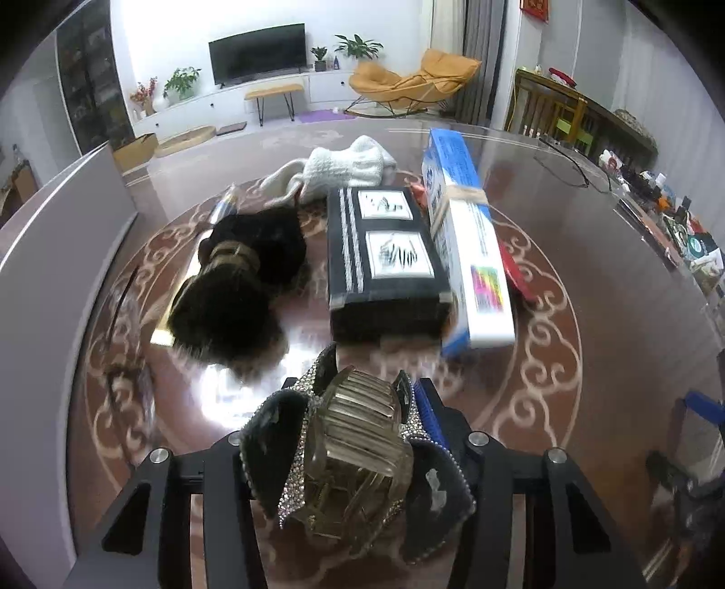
- the black box real width: 2.2 inches.
- the black box depth from viewpoint: 4.9 inches.
